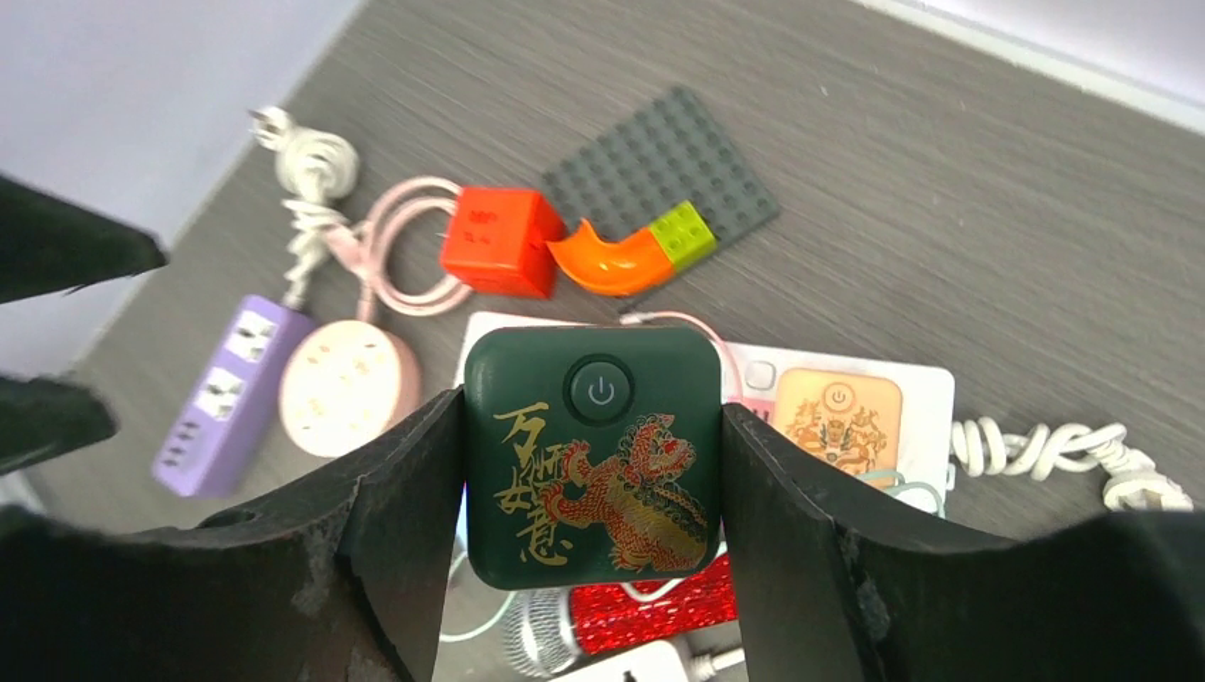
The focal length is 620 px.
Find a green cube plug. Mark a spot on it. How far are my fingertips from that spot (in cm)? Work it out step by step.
Where the fingertips would meet: at (593, 413), depth ~ 14.9 cm
Green cube plug: at (593, 455), depth ~ 13.0 cm
Forward = object depth - fingertip depth = 13.0 - 14.9 = -1.9 cm
Right of the fingertips ~ 0.0 cm
Down from the fingertips ~ 0.7 cm
Distance = sqrt(forward**2 + right**2 + down**2) = sqrt((-1.9)**2 + 0.0**2 + 0.7**2) = 2.0 cm
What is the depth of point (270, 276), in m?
0.526
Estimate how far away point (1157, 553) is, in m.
0.034
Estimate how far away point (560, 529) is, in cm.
12.9
